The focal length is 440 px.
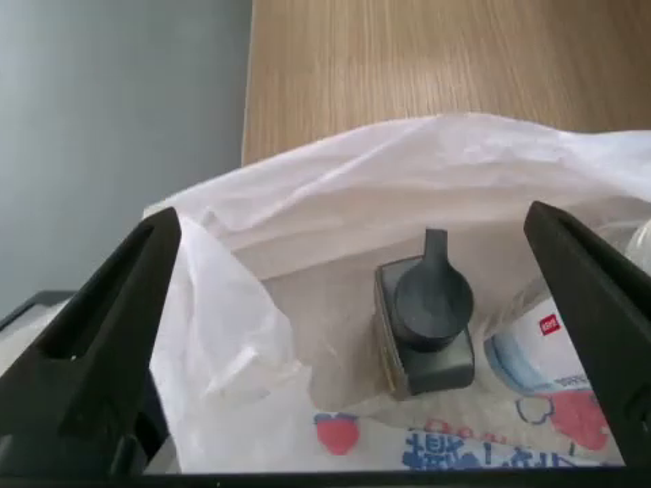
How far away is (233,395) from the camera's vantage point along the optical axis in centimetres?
22.1

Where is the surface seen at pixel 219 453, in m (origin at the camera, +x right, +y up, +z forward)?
(-0.051, -0.101, 0.210)

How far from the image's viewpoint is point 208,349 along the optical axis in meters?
0.221

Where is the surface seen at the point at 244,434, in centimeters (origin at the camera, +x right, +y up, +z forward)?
(-4.0, -9.5, 21.8)

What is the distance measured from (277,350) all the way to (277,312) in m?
0.021

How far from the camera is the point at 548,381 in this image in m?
0.195

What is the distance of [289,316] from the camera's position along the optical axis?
314 millimetres

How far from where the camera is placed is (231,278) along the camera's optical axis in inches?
9.28

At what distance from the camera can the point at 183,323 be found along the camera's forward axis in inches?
8.66

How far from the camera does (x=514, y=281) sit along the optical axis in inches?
11.37

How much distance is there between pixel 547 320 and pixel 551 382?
3.5 cm

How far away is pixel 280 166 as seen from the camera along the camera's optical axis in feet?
0.815

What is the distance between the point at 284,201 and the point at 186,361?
0.105 meters

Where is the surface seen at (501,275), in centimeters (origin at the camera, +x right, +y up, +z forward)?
(11.4, -2.1, 29.1)

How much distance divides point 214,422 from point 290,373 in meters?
0.044

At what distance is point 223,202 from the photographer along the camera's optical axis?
0.256 metres
